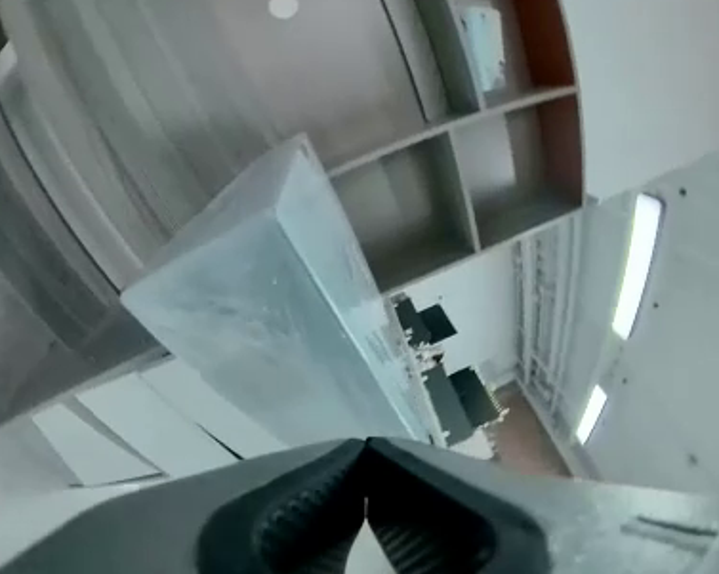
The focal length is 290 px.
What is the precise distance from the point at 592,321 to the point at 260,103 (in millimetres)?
3636

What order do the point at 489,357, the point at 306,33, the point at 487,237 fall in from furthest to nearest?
the point at 489,357
the point at 487,237
the point at 306,33

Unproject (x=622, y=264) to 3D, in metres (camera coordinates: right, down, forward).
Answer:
(2.305, -0.225, 1.995)

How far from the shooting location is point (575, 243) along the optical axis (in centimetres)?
241.5

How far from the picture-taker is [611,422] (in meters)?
2.729

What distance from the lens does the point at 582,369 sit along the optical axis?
3.112 m

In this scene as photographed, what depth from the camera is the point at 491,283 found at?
3.936 metres

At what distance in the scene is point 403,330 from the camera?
127.40 inches

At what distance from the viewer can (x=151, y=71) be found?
39.1 centimetres

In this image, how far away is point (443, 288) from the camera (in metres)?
3.885

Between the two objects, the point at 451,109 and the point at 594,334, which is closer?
the point at 451,109

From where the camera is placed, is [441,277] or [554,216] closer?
[554,216]

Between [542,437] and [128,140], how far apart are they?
18.704 feet

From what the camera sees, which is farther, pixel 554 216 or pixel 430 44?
pixel 554 216

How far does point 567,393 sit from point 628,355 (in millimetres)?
1755

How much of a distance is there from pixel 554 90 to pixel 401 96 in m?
0.281

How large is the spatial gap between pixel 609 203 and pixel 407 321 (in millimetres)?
2363

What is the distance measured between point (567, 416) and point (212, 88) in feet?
17.716

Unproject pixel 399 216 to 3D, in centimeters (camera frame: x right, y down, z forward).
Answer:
(8.8, -15.6, 62.2)

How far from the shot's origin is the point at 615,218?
6.272ft

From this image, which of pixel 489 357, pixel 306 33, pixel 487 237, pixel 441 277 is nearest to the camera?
pixel 306 33

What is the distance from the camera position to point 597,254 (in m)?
2.292

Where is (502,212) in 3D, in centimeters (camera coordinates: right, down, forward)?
(33.5, -17.8, 62.7)
